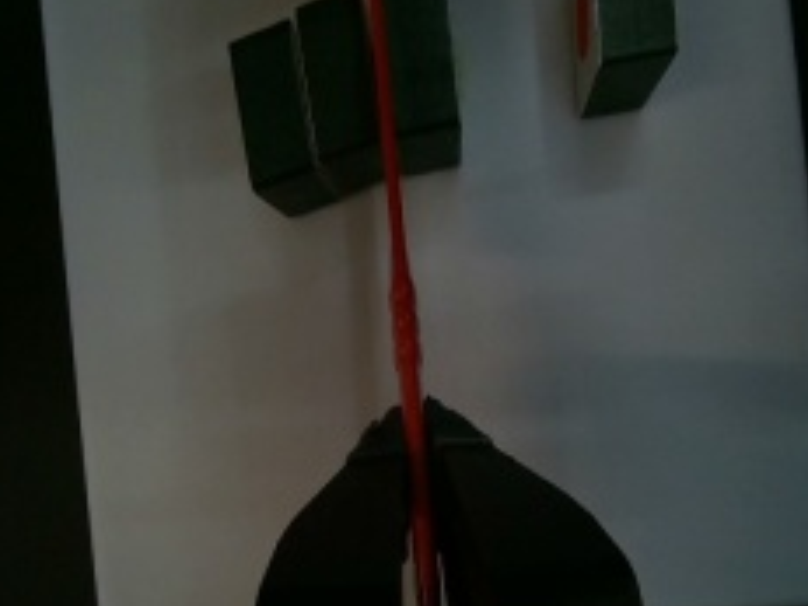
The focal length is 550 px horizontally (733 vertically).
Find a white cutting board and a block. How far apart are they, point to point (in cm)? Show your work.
White cutting board: at (627, 306), depth ≈ 17.8 cm
Block: at (267, 82), depth ≈ 16.0 cm
Offset in the image plane ≈ 12.3 cm
Depth offset = 17.8 − 16.0 = 1.8 cm
Total distance = √(offset in the image plane² + depth offset²) = √(12.3² + 1.8²) = 12.4 cm
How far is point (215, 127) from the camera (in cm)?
20.3
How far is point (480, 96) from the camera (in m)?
0.184
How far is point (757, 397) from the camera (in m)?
0.171
